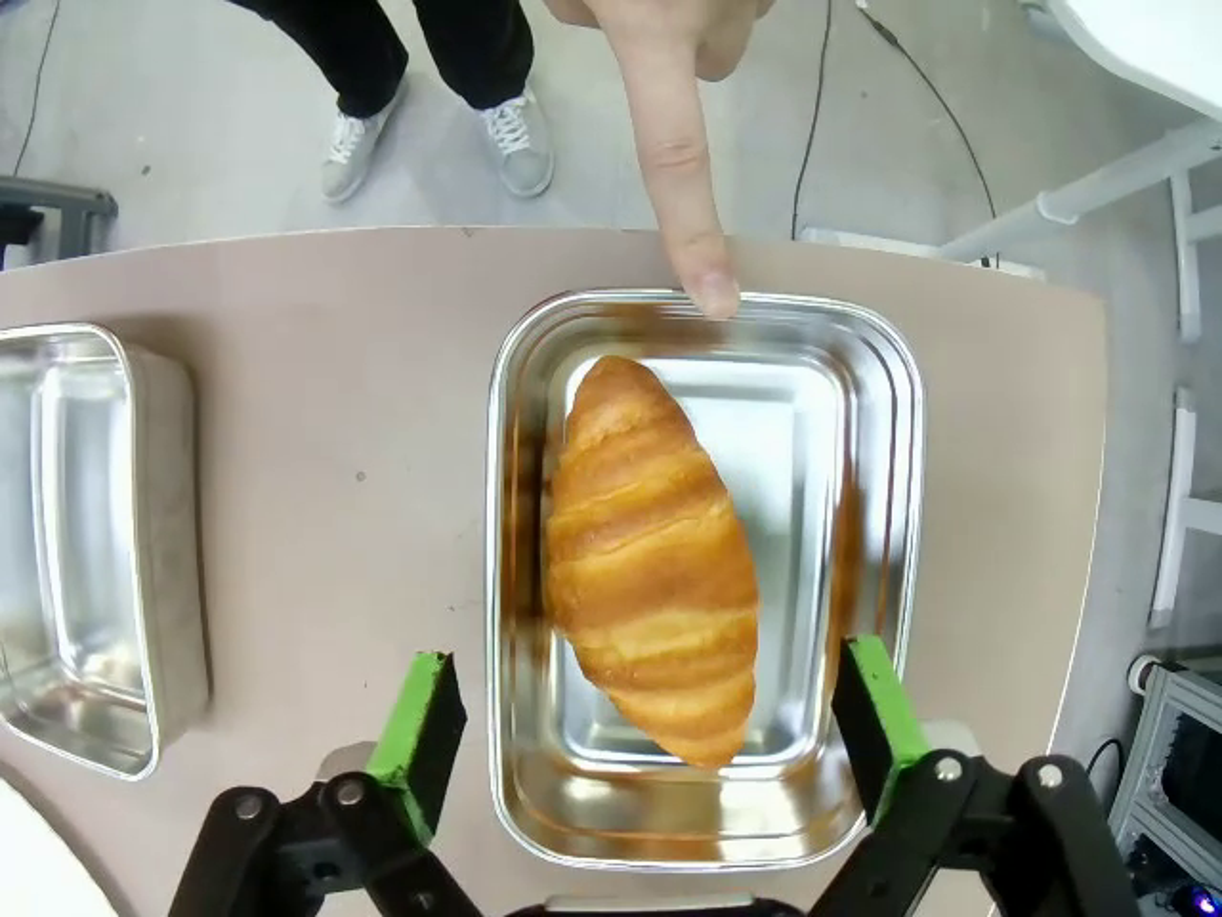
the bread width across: 6.6 cm.
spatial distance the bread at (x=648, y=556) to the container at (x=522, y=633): 5.2 cm.
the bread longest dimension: 12.1 cm.
